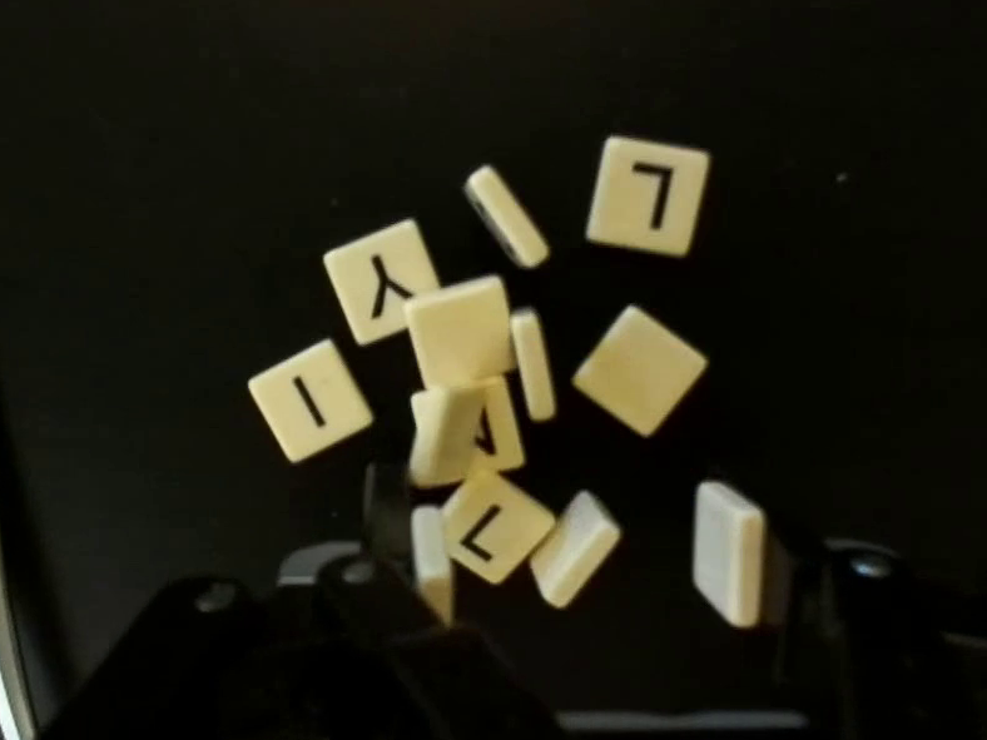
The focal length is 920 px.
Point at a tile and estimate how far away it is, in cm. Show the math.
Position in the image: (308, 396)
Edges: (268, 424), (352, 379)
Size in the image = sqrt((352 - 268)^2 + (424 - 379)^2) = 95 px
True size: about 1.9 cm
Depth = focal length * true size / size in the image = 920 * 1.9 / 95 = 18.4 cm
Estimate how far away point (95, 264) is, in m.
0.182
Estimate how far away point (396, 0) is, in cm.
16.9
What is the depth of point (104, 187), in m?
0.179
